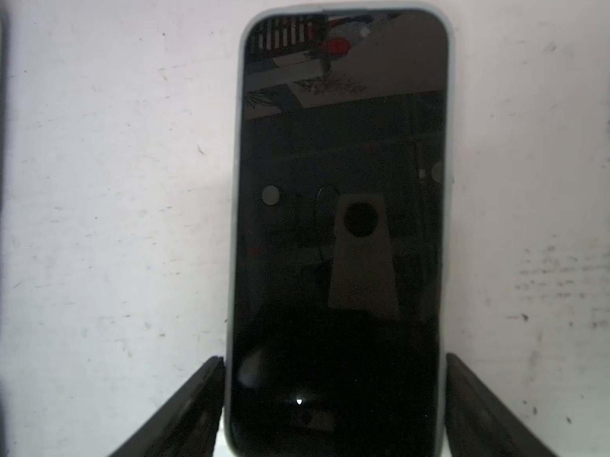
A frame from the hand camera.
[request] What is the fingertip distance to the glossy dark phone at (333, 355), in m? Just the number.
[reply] 0.007
